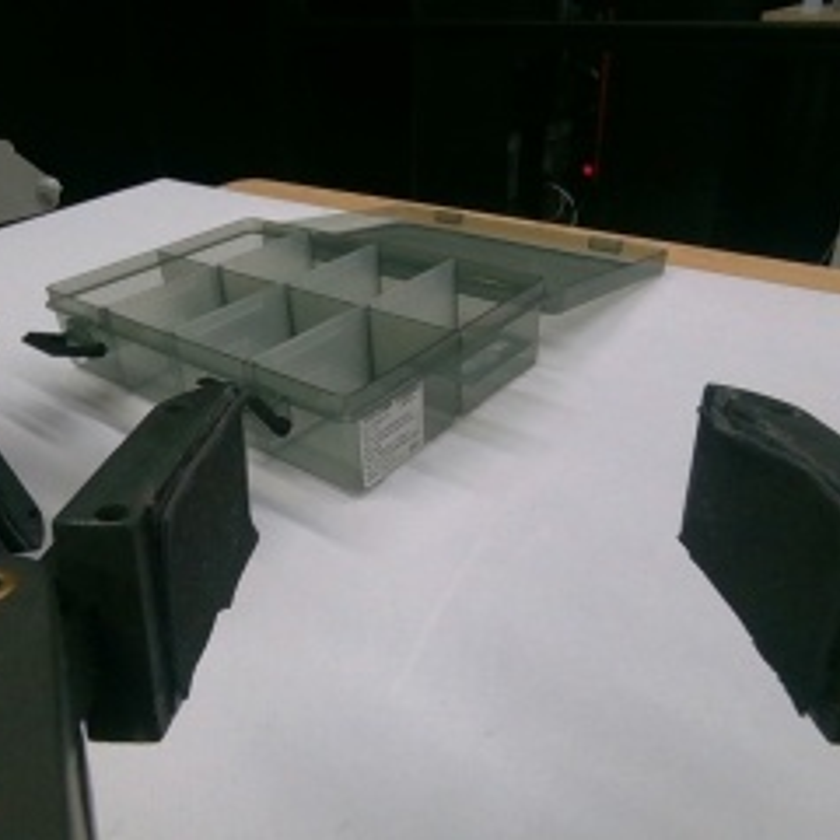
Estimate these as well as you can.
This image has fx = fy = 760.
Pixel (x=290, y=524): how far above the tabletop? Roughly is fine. 0 inches.
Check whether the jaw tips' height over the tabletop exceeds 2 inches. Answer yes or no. Yes.
